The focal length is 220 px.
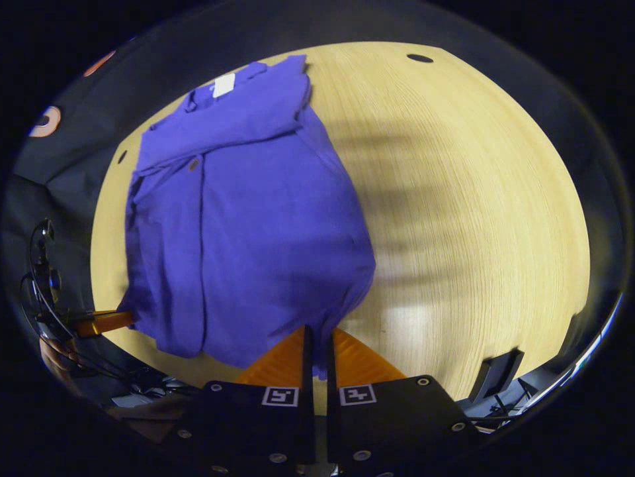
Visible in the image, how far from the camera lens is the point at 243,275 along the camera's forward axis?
0.19 metres

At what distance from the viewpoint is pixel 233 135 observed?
226mm

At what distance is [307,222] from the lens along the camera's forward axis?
0.19m

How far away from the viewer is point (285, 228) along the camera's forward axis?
19.4 cm

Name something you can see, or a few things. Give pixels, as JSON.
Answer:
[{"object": "small dark stand", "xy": [498, 374]}]

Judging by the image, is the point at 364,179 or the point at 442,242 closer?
the point at 442,242

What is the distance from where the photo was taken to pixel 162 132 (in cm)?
28.9

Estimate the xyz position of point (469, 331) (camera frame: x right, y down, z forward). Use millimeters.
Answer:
(147, 99, 147)

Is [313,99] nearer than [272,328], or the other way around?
[272,328]

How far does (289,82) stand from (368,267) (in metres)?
0.31

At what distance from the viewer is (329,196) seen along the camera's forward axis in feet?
0.63

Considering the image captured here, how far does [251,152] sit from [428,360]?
317 mm

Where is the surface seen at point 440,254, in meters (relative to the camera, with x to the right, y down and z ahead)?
(0.114, 0.016, 0.173)

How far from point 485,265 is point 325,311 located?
162 mm

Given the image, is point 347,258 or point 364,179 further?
point 364,179

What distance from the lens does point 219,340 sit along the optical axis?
180 millimetres

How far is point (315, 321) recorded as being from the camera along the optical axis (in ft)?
0.52

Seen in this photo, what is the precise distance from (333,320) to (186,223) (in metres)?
0.21
